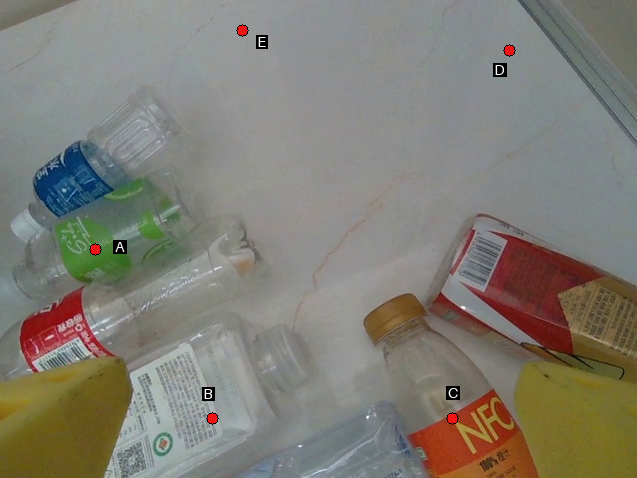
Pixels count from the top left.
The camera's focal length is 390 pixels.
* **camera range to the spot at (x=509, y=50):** 35cm
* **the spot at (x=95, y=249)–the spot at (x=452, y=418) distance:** 25cm
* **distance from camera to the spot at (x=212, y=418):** 23cm
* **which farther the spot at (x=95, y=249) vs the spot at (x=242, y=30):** the spot at (x=242, y=30)
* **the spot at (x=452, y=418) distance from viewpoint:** 21cm
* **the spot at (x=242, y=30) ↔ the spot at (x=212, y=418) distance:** 36cm
